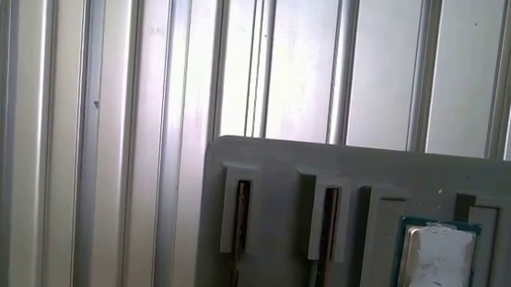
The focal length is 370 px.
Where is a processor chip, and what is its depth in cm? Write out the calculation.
Pixel: (435, 258)
Opposite edges: (395, 256), (472, 264)
Span in the image = √((472 - 395)² + (264 - 256)²) = 77 px
Actual span ≈ 3.5 cm
Depth = focal length · actual span / span in the image = 370 · 3.5 / 77 = 16.8 cm
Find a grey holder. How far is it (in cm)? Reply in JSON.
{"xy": [290, 169], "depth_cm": 16.6}
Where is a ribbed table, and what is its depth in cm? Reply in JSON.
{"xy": [32, 156], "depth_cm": 17.3}
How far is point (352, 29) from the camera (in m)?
0.172
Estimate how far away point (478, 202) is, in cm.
15.8
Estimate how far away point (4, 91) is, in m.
0.171
